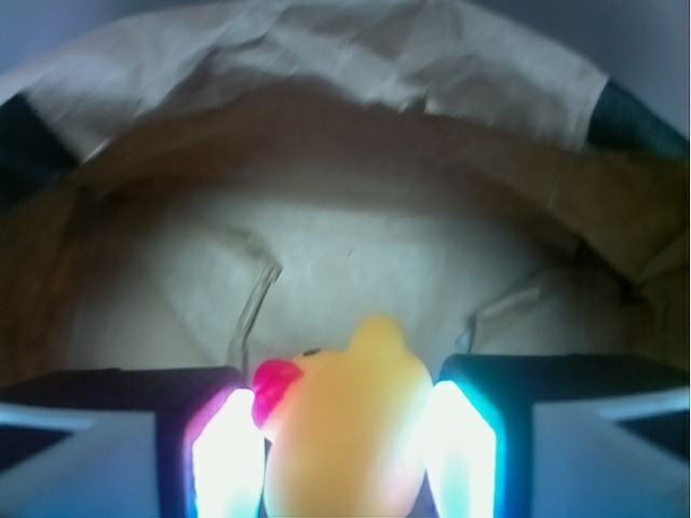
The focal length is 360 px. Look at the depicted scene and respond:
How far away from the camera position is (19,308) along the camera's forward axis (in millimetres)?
148

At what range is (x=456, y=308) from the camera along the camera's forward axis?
0.166 metres

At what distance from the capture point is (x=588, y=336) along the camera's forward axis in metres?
0.157

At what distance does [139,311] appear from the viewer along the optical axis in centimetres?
16.8

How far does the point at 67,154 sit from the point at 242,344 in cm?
10.6

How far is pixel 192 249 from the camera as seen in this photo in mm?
171

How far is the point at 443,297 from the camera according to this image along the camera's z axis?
16.7 cm

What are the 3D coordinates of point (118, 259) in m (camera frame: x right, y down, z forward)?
(-0.103, -0.002, 0.171)

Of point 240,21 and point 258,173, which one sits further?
point 258,173

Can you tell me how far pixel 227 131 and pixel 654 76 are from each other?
0.240 meters

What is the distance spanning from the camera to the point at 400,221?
0.170m

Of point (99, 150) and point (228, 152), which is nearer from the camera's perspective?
point (99, 150)

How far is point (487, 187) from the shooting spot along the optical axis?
0.159 metres

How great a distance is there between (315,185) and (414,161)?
0.046 metres

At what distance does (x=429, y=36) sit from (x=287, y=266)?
0.370ft

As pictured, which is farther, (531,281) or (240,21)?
(531,281)

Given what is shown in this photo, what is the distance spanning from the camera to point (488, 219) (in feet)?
0.548

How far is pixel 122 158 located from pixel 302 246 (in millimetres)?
85

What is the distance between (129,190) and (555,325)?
21.4 cm

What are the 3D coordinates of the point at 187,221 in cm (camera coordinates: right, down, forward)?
(-6.9, -2.1, 17.2)

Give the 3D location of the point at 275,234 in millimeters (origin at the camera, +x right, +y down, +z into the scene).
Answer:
(-25, -14, 172)
